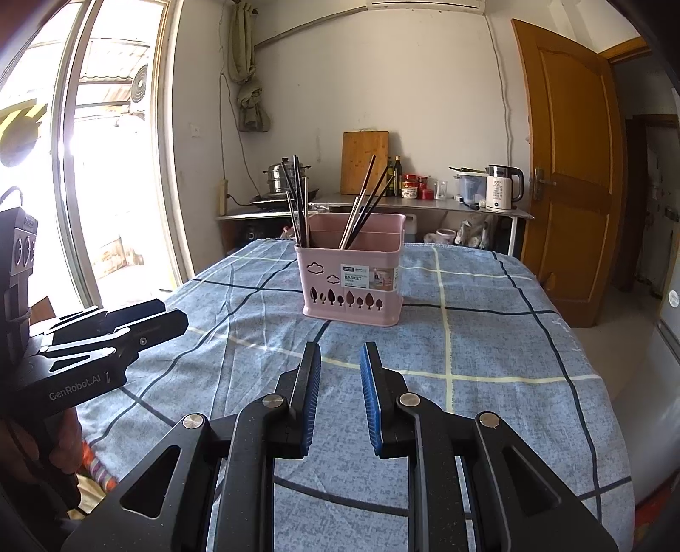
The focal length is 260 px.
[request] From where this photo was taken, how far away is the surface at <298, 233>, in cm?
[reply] 37.0cm
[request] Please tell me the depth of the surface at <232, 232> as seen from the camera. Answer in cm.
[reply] 162.8cm
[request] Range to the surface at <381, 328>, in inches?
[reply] 13.9in
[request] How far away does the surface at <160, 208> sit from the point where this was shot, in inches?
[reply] 47.5in
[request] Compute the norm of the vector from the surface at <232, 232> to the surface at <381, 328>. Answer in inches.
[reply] 60.9in
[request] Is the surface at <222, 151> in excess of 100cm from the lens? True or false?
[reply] true
